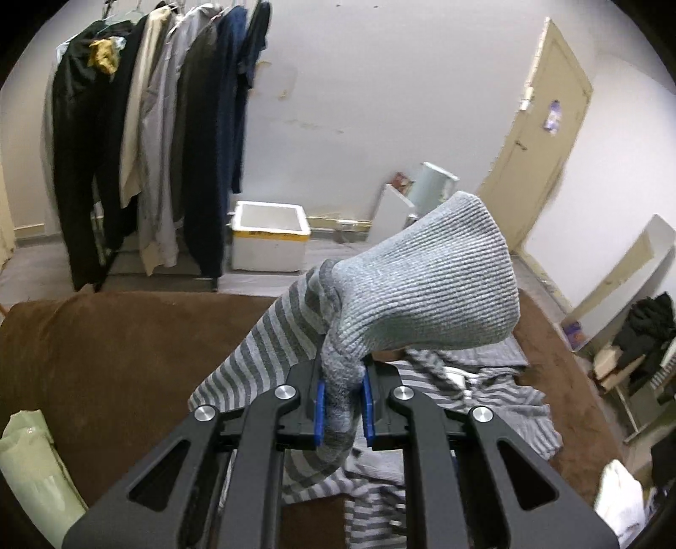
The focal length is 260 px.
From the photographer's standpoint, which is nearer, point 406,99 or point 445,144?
point 406,99

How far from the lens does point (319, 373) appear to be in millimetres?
93

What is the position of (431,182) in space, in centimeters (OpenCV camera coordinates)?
(42.4, -45.0, 108.8)

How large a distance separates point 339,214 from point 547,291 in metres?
2.108

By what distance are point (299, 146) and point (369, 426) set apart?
3.883 ft

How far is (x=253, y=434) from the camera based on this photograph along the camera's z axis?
0.194 feet

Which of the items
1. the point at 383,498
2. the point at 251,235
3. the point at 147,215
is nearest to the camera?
the point at 383,498

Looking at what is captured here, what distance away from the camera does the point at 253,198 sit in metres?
1.149

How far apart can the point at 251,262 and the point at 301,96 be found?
74.5 centimetres

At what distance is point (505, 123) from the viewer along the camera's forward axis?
1.196 metres

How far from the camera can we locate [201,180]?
57.2 centimetres

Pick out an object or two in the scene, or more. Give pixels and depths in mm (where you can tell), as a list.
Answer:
- white foam box (271,237): 996 mm
- striped sleeve (271,351): 132 mm
- pale green bag (25,465)
- door (541,135): 1308 mm

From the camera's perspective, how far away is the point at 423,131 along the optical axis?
3.777 feet

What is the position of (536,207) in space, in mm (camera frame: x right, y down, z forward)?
(1871, -692, 1881)

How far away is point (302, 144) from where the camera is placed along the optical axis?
41.29 inches

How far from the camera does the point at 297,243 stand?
105.0 cm

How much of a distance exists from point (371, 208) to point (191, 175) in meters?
1.038

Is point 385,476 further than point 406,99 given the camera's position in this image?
No
